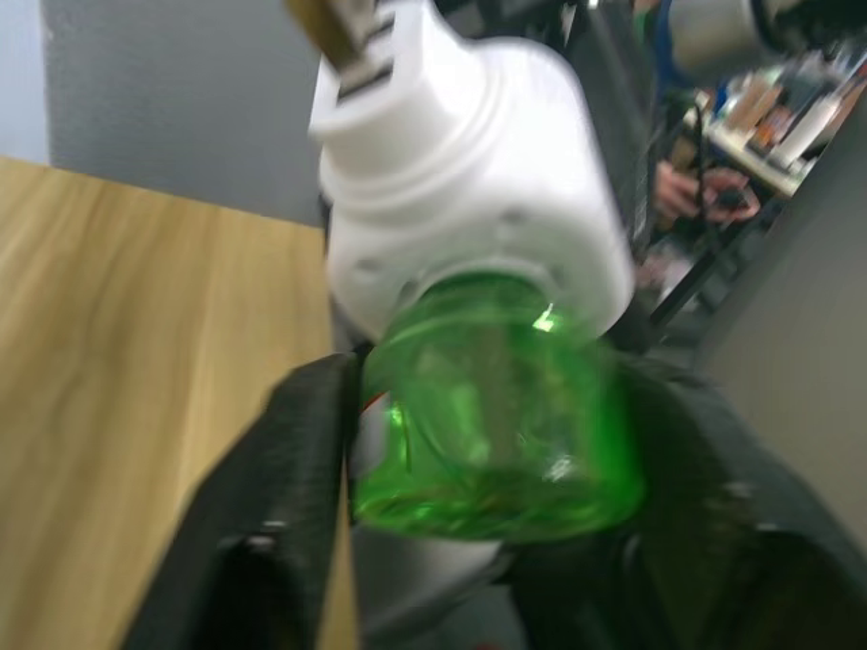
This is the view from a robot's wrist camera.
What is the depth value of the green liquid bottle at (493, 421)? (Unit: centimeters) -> 7.3
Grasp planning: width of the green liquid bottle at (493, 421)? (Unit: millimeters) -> 41
